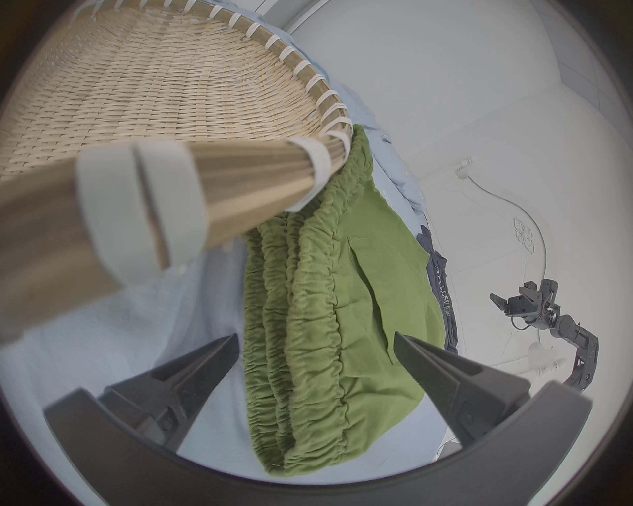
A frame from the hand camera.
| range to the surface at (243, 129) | 101 mm |
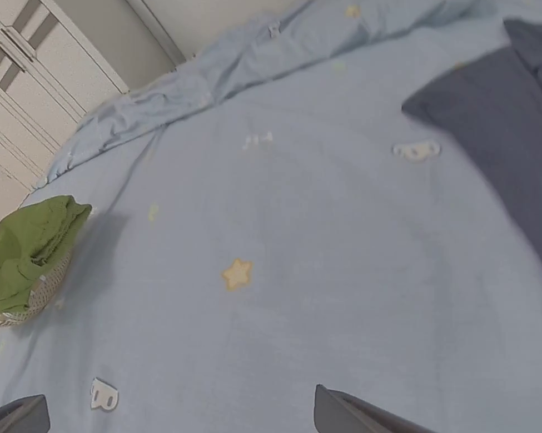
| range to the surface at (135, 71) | 1276 mm |
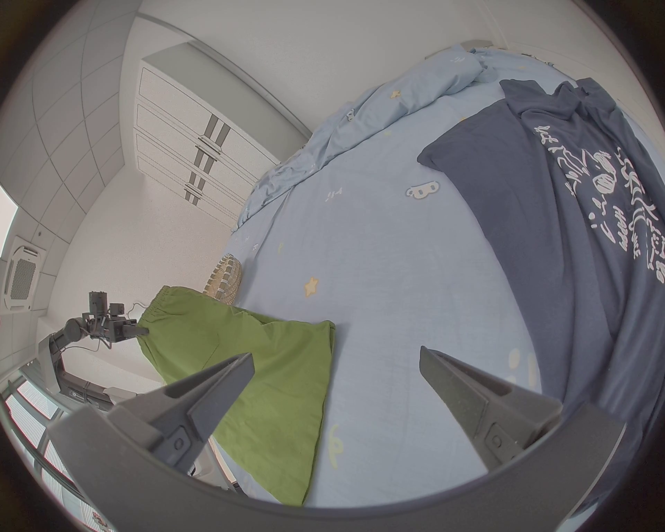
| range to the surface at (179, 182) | 1582 mm |
